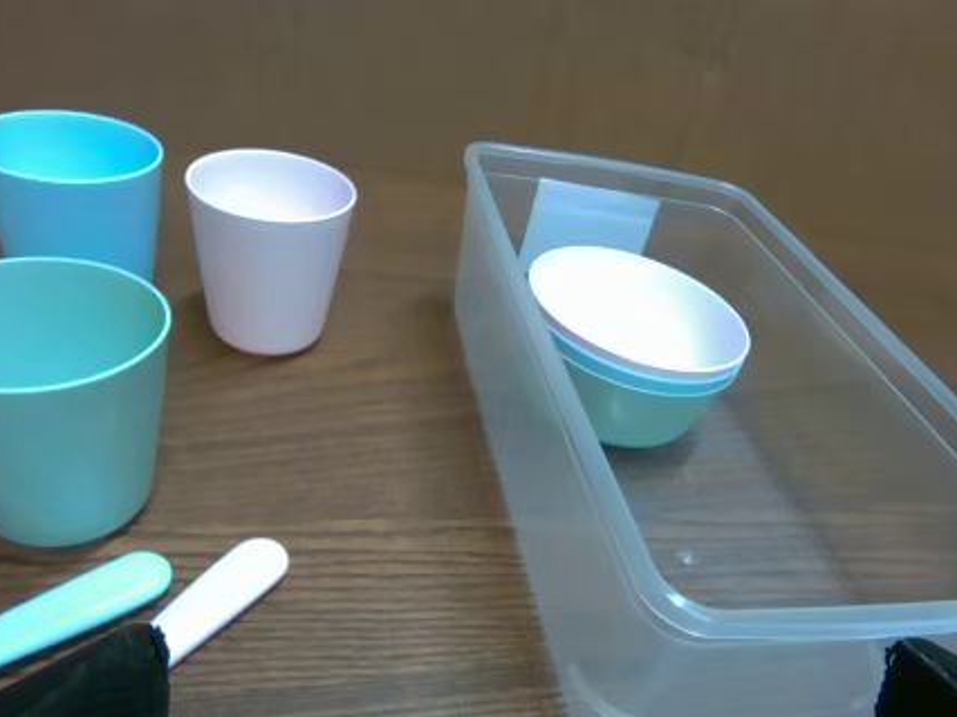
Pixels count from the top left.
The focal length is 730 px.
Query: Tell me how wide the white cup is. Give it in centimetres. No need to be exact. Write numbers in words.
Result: six centimetres
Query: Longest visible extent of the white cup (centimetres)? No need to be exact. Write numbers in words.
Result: ten centimetres
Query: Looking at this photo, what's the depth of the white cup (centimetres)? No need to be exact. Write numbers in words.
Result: thirty-seven centimetres
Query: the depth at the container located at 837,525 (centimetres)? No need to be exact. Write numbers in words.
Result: thirty-six centimetres
